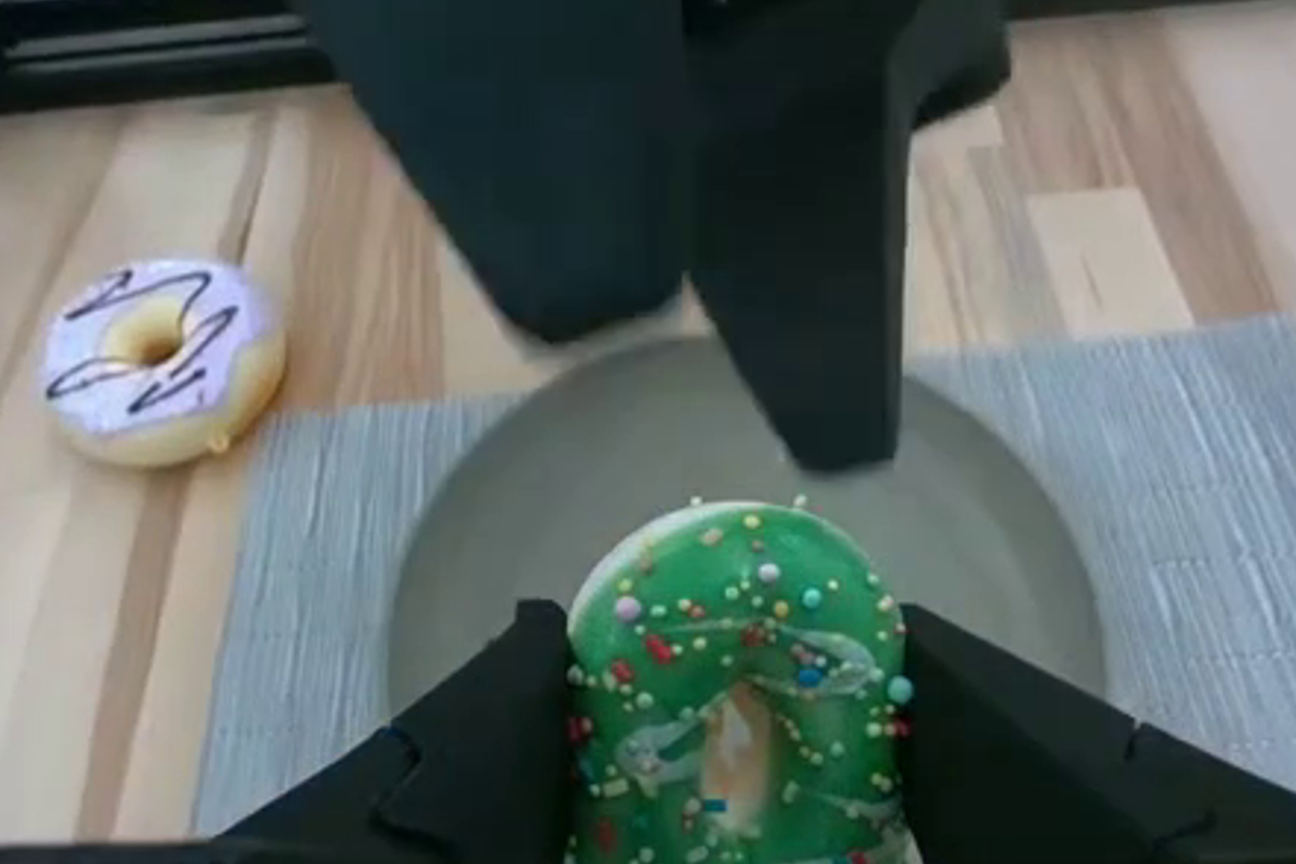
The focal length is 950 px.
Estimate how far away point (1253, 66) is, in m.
0.395
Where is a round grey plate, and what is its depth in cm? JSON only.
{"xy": [639, 436], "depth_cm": 31.2}
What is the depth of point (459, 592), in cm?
28.5
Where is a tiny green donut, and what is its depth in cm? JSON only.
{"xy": [736, 618], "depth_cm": 9.0}
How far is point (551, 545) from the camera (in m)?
0.298
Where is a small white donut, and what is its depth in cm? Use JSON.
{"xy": [168, 348], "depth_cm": 33.2}
